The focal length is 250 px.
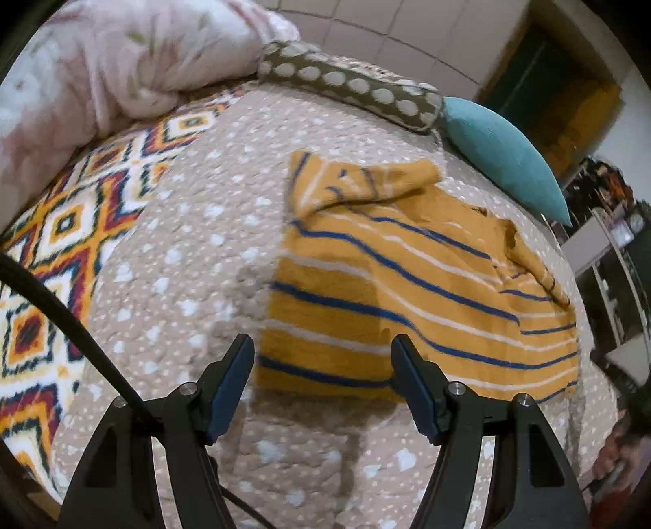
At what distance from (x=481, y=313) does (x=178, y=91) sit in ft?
1.885

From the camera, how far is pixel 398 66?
1.523 meters

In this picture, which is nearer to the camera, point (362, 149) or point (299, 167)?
point (299, 167)

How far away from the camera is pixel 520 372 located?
6.72 inches

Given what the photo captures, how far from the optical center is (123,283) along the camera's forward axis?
151 millimetres

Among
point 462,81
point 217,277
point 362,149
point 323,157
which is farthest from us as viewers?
point 462,81

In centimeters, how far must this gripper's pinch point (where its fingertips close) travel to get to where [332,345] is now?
1.1

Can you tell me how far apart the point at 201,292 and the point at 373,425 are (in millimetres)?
159

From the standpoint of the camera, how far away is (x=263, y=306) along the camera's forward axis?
180 mm

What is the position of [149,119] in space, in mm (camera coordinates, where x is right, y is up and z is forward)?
(-292, 256, 282)

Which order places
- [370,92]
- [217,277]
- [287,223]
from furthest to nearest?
1. [370,92]
2. [287,223]
3. [217,277]

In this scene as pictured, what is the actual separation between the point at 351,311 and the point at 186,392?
3.91 inches

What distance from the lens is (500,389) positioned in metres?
0.156

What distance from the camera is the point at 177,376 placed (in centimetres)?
13.2

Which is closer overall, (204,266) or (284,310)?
(284,310)

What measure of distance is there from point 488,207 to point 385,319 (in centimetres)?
39.6

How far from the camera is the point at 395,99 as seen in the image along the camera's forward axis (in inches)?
16.04

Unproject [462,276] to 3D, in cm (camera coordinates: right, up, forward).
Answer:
(11.9, -0.3, 19.3)

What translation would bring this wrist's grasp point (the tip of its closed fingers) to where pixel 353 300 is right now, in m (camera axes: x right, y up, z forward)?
(0.018, 0.018, 0.014)

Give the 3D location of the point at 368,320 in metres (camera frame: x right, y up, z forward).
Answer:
(0.026, -0.028, 0.143)

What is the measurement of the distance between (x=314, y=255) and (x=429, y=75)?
236.4 centimetres

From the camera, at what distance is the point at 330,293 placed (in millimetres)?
145

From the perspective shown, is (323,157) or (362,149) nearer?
(323,157)

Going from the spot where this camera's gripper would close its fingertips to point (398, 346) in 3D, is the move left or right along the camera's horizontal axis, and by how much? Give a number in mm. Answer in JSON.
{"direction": "right", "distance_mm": 33}

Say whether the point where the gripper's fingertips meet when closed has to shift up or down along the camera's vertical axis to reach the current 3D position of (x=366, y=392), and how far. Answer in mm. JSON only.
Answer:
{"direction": "down", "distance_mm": 39}

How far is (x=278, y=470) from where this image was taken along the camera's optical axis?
11.9 cm

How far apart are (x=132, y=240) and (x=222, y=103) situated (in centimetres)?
34.1
